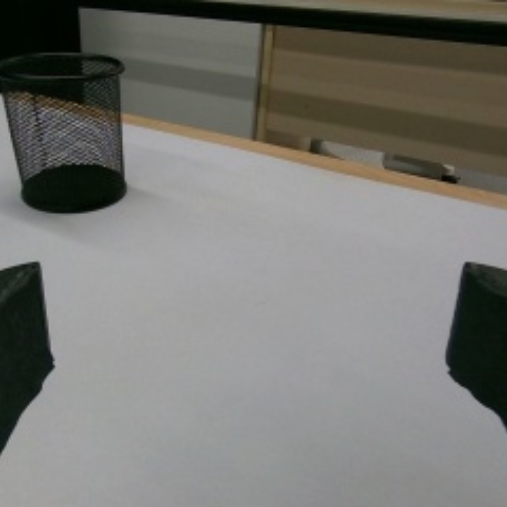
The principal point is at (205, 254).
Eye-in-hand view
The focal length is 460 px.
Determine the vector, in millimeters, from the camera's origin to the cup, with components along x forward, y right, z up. (295, -93, 109)
